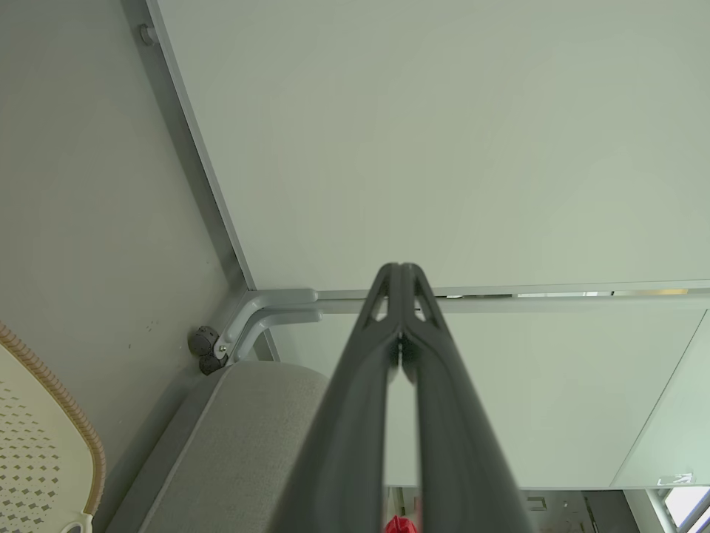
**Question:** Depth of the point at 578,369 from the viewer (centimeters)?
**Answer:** Roughly 98.7 cm.

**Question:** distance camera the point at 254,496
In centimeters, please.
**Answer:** Close to 54.6 cm.

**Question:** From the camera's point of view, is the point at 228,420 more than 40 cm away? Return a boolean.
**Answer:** True

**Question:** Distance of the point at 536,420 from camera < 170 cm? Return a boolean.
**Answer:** True

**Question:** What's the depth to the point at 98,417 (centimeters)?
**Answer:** The point at 98,417 sits about 60.0 cm away.

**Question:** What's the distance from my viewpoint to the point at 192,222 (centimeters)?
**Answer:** Around 84.6 cm.

